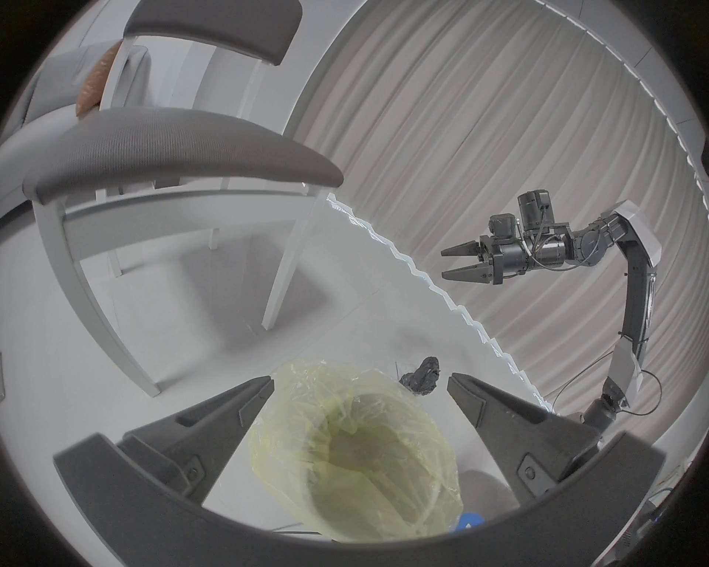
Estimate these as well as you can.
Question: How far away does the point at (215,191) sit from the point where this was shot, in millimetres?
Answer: Maybe 162mm.

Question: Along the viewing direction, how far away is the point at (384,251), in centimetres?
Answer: Roughly 135.6cm from the viewpoint.

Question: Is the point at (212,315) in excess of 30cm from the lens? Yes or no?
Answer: Yes

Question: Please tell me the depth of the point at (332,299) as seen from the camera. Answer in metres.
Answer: Roughly 0.733m from the viewpoint.

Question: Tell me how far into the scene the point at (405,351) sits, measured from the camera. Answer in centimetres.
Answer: It's 73.1cm away.

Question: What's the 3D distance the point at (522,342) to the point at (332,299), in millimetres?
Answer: About 1427mm, straight-line.

